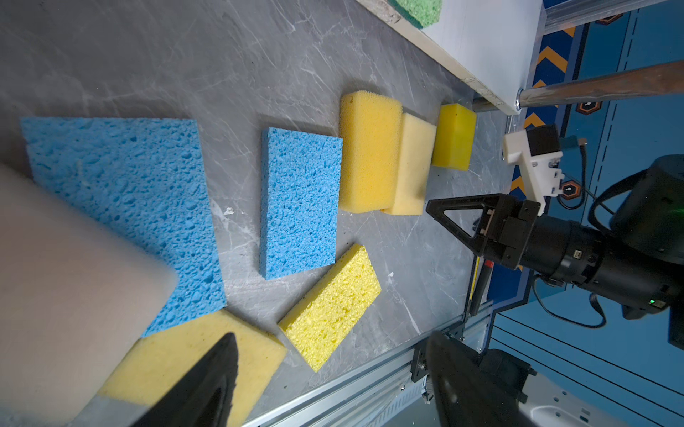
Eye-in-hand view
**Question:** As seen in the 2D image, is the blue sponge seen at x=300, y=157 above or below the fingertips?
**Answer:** above

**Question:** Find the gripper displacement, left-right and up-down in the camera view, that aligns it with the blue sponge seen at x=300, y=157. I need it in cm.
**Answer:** left by 2.6 centimeters, then up by 3.2 centimeters

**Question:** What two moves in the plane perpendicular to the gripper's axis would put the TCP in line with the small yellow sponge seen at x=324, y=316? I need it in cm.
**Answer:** left by 0.7 centimeters, then down by 12.4 centimeters

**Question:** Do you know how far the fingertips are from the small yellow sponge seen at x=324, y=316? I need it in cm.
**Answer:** ~17.3 centimeters

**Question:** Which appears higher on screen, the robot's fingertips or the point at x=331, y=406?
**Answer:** the robot's fingertips

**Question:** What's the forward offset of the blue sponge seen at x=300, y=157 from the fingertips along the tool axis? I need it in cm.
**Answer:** ~14.3 centimeters

